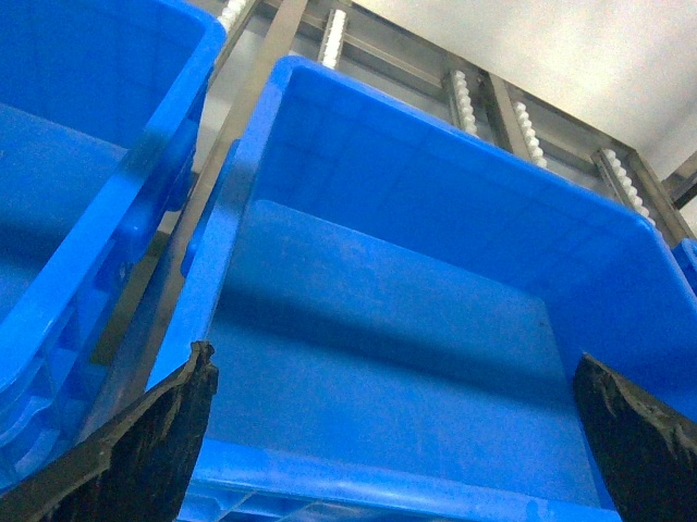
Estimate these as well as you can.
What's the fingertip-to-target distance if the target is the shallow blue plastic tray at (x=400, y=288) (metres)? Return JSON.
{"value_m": 0.384}
